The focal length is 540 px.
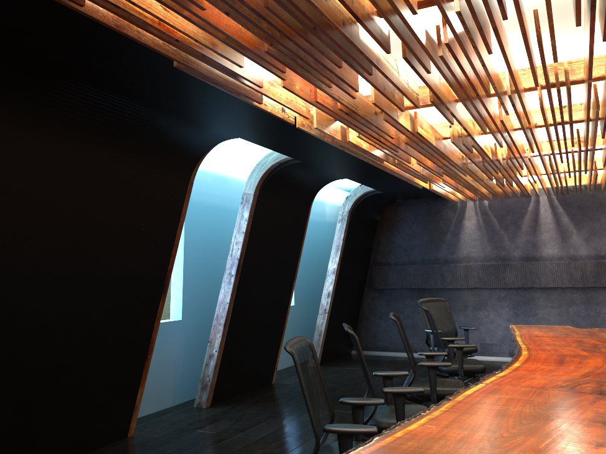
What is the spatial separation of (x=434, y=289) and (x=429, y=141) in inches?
236

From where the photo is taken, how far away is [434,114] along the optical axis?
6788 mm

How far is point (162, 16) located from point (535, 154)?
5.90m

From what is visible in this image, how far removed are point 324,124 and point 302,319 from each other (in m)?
6.42

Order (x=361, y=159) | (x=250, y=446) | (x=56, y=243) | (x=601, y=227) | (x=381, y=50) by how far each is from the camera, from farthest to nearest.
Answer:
(x=601, y=227) → (x=361, y=159) → (x=250, y=446) → (x=56, y=243) → (x=381, y=50)

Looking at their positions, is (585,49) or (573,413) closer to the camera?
(573,413)

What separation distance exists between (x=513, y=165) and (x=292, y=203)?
3.10 m

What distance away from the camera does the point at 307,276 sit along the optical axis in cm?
1113

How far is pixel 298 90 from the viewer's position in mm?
3924

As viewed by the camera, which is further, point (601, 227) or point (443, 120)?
point (601, 227)

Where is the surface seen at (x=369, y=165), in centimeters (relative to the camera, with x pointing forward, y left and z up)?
(736, -90, 83)

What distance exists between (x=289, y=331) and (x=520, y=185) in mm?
4816

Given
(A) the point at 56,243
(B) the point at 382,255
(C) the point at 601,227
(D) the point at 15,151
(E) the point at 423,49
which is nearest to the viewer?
(E) the point at 423,49

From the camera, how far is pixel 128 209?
5233 mm

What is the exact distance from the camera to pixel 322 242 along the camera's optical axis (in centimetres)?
1189

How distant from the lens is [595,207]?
978 cm

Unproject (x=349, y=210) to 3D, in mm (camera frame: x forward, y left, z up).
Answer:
(10100, -852, 308)

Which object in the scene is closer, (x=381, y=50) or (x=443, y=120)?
(x=381, y=50)

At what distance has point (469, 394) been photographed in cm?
386

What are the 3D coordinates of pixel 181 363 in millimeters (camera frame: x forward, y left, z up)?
(7596, 1615, -1787)

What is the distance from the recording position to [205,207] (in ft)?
26.9

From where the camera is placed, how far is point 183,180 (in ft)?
19.1

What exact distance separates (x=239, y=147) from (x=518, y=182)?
4.45 metres
